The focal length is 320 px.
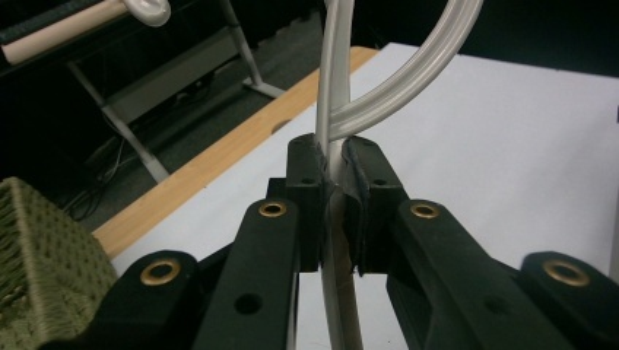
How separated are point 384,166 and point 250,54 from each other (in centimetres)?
179.0

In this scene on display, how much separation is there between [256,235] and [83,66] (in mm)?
1677

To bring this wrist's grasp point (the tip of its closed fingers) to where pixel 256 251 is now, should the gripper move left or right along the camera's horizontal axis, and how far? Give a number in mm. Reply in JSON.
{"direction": "left", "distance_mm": 20}

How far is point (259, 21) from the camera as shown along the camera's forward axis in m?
2.219

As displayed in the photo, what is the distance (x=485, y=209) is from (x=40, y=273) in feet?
1.199

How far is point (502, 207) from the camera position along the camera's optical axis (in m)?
0.295

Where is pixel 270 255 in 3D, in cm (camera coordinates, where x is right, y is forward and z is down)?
(-0.8, 6.2, 1.6)

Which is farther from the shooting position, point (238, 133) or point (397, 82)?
point (238, 133)

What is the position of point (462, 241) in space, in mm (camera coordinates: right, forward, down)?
(32, 65, 14)

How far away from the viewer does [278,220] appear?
72 mm

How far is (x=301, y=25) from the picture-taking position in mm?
2391

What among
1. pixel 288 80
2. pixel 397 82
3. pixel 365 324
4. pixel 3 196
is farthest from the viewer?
pixel 288 80

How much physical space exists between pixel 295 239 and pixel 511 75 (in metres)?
0.474

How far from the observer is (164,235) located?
0.377 meters

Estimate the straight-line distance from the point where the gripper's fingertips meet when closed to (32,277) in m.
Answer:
0.231

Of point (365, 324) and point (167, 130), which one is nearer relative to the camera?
point (365, 324)

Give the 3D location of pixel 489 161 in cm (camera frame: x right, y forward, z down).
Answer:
(19.1, 33.5, -1.5)

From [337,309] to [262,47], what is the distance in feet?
7.942

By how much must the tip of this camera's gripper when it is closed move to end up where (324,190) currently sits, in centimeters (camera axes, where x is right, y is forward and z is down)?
(-0.5, -1.9, 0.2)

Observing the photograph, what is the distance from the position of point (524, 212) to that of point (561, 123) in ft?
0.447

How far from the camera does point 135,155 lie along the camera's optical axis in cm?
172.0

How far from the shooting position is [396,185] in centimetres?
8.1

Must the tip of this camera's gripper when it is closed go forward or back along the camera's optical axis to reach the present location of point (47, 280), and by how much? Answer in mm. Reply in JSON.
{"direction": "forward", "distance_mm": 109}

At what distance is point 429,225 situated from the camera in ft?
0.231

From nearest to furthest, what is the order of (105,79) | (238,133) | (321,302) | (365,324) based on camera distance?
(365,324) < (321,302) < (238,133) < (105,79)

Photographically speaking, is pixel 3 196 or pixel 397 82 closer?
pixel 397 82

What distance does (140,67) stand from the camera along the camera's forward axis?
1.524 m
